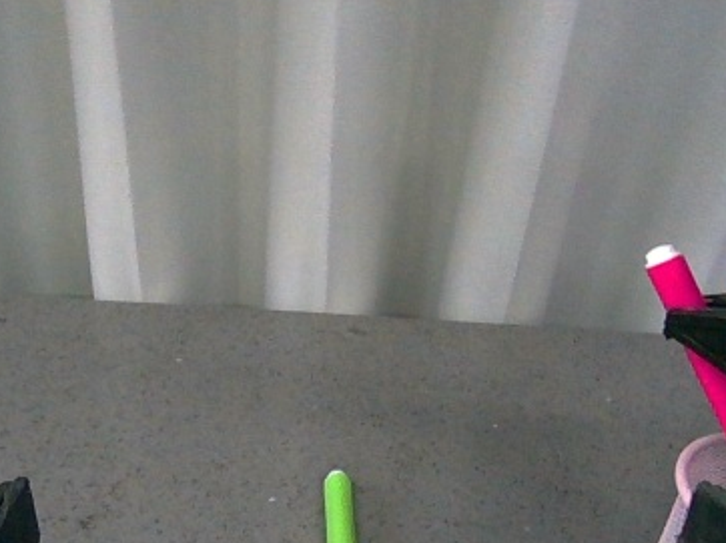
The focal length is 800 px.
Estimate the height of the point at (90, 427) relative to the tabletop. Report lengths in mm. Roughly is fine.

It's 0 millimeters up.

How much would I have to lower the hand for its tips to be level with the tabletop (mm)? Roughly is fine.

The drop is 257 millimeters.

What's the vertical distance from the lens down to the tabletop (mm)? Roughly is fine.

It's 328 millimeters up.

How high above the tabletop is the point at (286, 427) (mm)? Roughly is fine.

It's 0 millimeters up.

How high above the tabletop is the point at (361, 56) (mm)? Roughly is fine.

Its height is 209 millimeters.

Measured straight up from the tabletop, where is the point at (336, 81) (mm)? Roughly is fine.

Its height is 193 millimeters.

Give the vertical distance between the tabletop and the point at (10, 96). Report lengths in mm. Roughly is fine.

It's 157 millimeters up.

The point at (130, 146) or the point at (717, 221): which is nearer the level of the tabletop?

The point at (717, 221) is lower.

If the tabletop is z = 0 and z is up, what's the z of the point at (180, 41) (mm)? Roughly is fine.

It's 208 millimeters up.

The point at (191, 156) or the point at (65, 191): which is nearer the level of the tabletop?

The point at (65, 191) is lower.

